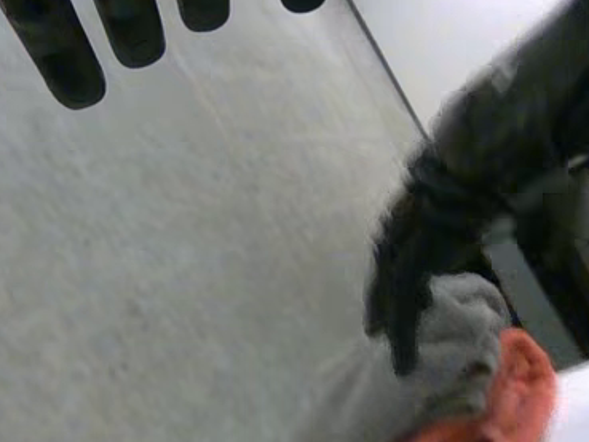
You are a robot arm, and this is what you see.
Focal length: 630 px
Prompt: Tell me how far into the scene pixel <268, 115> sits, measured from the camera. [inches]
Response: 60.3 in

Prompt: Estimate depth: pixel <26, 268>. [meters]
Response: 0.764 m

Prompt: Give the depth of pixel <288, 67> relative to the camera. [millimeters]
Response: 1782 mm

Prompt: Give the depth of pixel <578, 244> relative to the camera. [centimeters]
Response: 202.4 cm

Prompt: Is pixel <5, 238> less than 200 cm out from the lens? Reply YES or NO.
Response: YES

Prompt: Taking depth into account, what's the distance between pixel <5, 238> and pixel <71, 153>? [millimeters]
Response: 199 mm

